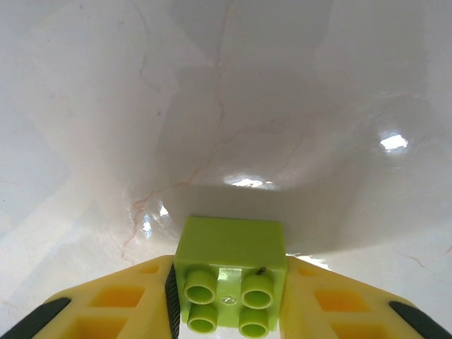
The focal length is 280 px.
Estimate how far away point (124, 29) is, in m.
0.065
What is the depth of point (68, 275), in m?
0.119
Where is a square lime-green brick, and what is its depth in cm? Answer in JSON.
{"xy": [233, 250], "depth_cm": 7.9}
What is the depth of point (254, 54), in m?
0.064
